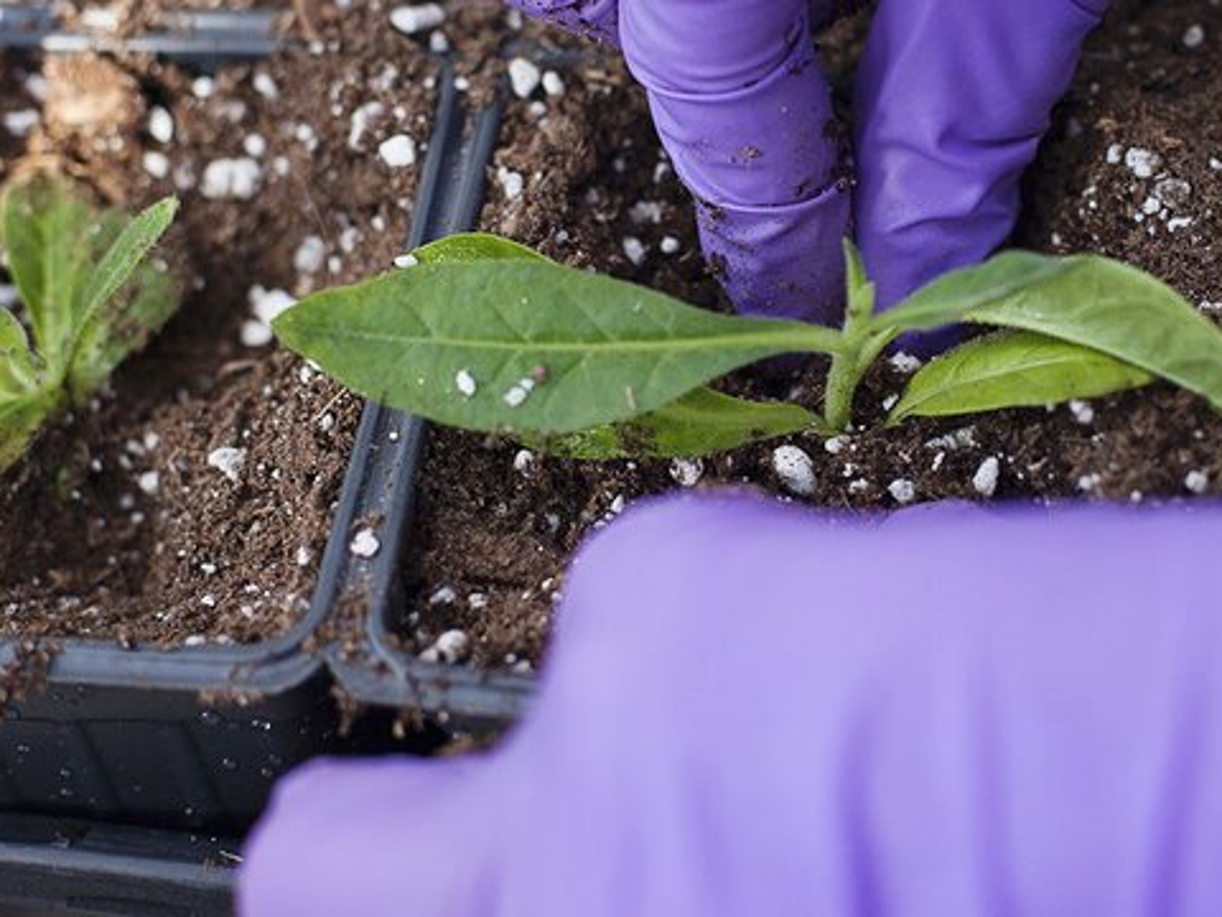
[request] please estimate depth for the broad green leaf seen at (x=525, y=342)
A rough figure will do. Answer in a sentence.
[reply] The camera is 29 cm from the broad green leaf seen at (x=525, y=342).
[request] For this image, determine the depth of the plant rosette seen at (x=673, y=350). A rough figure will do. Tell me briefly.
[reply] Depth: 29 cm.
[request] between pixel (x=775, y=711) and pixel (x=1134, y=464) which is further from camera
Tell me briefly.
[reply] Looks like pixel (x=1134, y=464).
